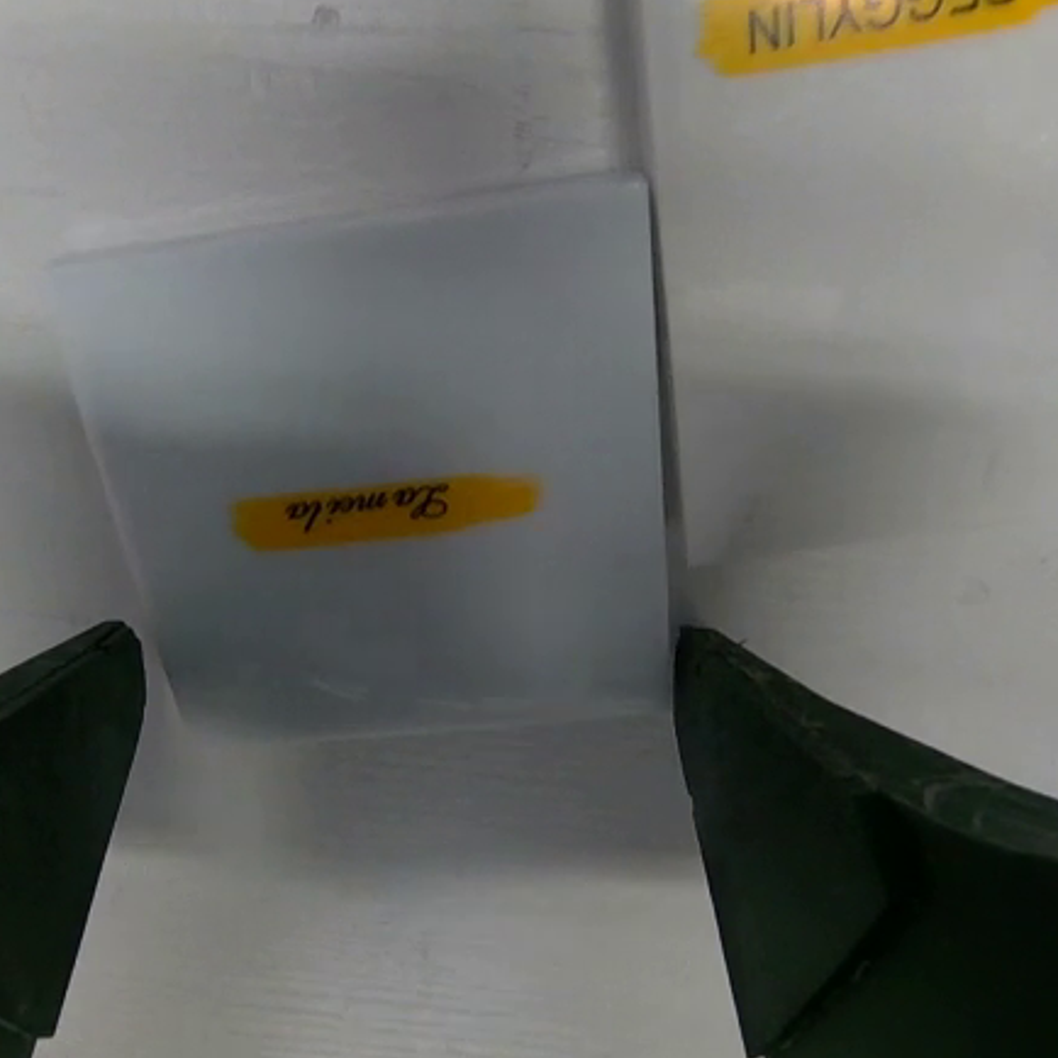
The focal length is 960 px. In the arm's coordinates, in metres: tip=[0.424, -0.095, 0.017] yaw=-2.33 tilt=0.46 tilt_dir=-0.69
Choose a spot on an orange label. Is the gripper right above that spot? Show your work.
Orange label: at (442, 505)
Spot straight below the gripper: (403, 648)
Gap right in the image ≈ 0.006 m
Gap up in the image ≈ 0.025 m
Image right, in the arm's axes = (cos(yaw), sin(yaw)) = (cos(-2.33), sin(-2.33)) = (-0.688, -0.725)
Image up, in the arm's axes = (-sin(yaw), cos(yaw)) = (0.725, -0.688)
Move = gap right × image right + gap up × image up = 0.006 × (-0.688, -0.725) + 0.025 × (0.725, -0.688) = (0.014, -0.022) m
Goal = tip + move = (0.424, -0.095) + (0.014, -0.022) = (0.438, -0.117) m
Length of the move = √(0.014² + (-0.022)²) = 0.026 m
Lined up (within 0.02 m)? 0.026 ≥ 0.02, so no
